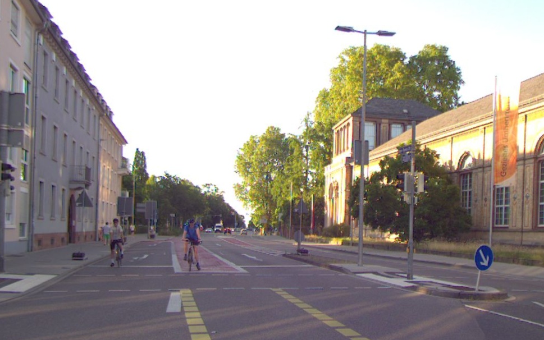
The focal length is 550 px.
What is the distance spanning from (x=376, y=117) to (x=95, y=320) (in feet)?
224

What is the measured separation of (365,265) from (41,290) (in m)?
10.7

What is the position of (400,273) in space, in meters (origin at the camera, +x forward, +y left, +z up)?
(16.52, -3.93, -3.04)

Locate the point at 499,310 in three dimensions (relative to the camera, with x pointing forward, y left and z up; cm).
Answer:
(942, -402, -238)

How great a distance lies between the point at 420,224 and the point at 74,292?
107 feet

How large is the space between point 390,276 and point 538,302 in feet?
17.4

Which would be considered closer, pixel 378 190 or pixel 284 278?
pixel 284 278

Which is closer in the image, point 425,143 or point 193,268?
point 193,268

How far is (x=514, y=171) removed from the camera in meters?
37.7

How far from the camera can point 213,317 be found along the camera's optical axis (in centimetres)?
850

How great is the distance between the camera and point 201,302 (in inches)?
399

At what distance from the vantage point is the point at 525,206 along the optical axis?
36.3 metres

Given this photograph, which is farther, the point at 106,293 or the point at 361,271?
the point at 361,271

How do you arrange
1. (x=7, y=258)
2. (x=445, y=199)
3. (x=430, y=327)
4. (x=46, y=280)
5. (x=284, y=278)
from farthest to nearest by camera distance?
(x=445, y=199) > (x=7, y=258) > (x=284, y=278) > (x=46, y=280) > (x=430, y=327)

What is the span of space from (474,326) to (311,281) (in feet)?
20.7

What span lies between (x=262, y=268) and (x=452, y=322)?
1029 centimetres

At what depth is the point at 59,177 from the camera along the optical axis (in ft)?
118

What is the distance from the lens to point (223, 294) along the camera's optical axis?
1122 centimetres

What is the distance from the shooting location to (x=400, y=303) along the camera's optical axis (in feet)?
33.1

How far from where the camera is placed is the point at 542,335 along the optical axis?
24.2 ft

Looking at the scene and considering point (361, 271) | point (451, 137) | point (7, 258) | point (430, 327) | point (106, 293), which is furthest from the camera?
point (451, 137)

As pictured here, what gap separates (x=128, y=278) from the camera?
1440 centimetres

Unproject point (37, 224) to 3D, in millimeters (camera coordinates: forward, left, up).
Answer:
(30663, 12752, -2903)
